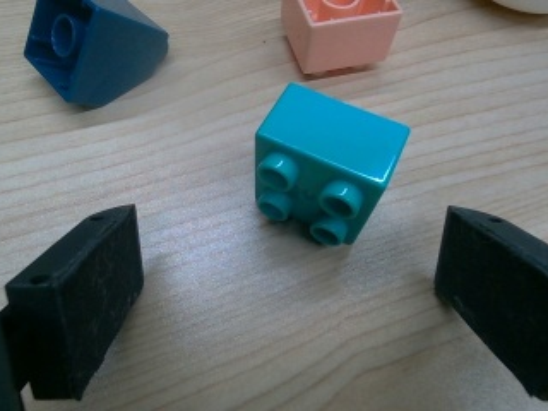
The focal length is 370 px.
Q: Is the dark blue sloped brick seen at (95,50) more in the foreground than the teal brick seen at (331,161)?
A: no
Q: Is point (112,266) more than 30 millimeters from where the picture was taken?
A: yes
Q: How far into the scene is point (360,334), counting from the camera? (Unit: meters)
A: 0.097 meters
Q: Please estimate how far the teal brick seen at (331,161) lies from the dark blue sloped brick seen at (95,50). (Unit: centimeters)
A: 8.4 centimeters
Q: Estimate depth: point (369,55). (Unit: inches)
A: 5.3 inches
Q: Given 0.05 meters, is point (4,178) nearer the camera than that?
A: no
